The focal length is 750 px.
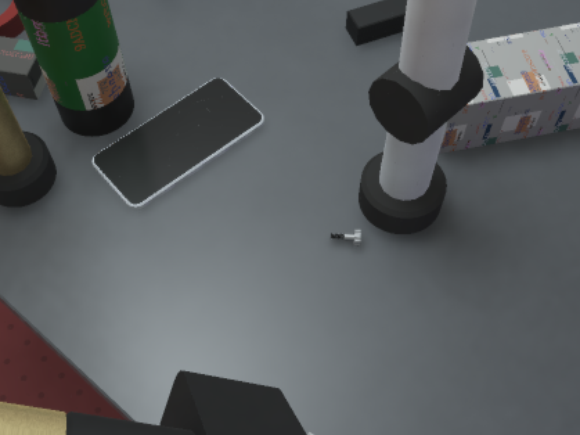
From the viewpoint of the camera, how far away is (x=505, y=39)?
2.303 feet

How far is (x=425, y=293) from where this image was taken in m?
0.641

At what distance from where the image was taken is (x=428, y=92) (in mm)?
528

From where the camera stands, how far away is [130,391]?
59.3cm

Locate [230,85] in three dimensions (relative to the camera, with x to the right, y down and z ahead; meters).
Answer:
(-0.060, -0.133, 0.754)

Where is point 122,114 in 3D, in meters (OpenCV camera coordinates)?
(-0.164, -0.101, 0.726)

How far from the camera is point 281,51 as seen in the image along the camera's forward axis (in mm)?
787

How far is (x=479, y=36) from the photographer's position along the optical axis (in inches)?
31.36

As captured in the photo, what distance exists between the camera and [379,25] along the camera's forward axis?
0.778 metres

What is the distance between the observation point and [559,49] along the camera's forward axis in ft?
2.281

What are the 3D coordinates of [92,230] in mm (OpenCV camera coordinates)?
(-181, 12, 672)

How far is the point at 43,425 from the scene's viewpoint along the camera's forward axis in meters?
0.315
